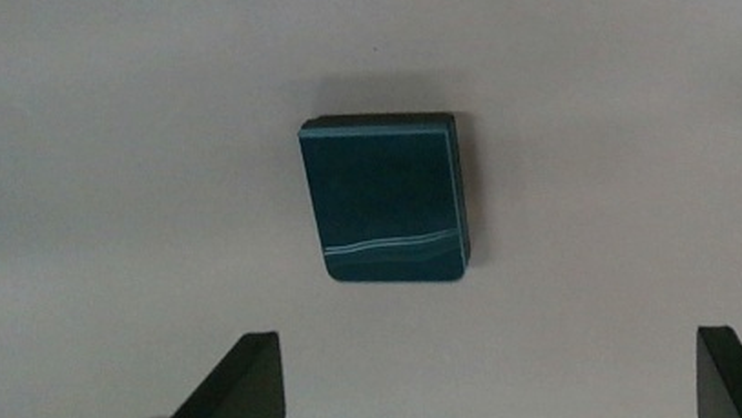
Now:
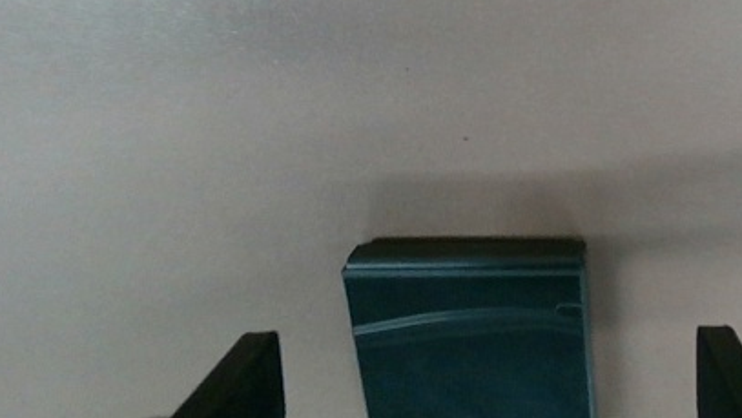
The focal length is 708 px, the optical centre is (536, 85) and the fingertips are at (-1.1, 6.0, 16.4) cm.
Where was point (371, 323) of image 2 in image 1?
[319, 168]
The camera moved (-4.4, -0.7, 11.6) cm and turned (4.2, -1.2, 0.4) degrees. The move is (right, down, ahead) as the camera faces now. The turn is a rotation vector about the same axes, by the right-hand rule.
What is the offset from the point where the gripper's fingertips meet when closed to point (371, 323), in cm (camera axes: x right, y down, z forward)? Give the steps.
Match in image 1: (319, 168)
Lens distortion: small
With the camera's turn undone = (319, 168) rotated by (-4.2, 1.2, -0.4) degrees = (334, 222)
Disparity in y = 222 - 323 = -101 px
Pixels from centre = 222 - 85 = 137 px
Depth = (focal length * move down - pixels from centre * move ahead) / disparity = (708 * (-0.7) - 137 * 11.6) / (-101) = (-495.6 - 1589.2) / (-101) = -2084.8 / (-101) = 20.6 cm
Right of the camera = (x - centre x) * depth / focal length = (371 - 536) * 20.6 / 708 = -4.8 cm
Down from the camera = (y - centre y) * depth / focal length = (323 - 85) * 20.6 / 708 = 6.9 cm
From the fingertips = (right, down, depth) - fingertips = (-4.8, 6.9, 20.6) - (-1.1, 6.0, 16.4) = (-3.7, 0.9, 4.2) cm
Between the fingers? no
